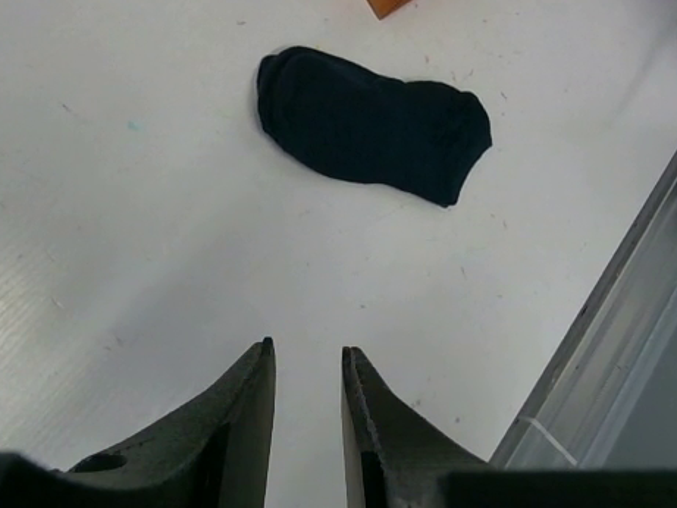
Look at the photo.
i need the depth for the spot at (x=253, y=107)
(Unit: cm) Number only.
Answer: 38.6
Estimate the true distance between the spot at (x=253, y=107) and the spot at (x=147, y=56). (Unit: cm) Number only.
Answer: 7.2
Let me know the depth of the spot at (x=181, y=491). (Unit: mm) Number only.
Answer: 63
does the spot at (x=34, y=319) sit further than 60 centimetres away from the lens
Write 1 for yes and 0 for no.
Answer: 0
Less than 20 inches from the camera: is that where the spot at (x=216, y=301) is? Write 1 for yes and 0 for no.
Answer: 1
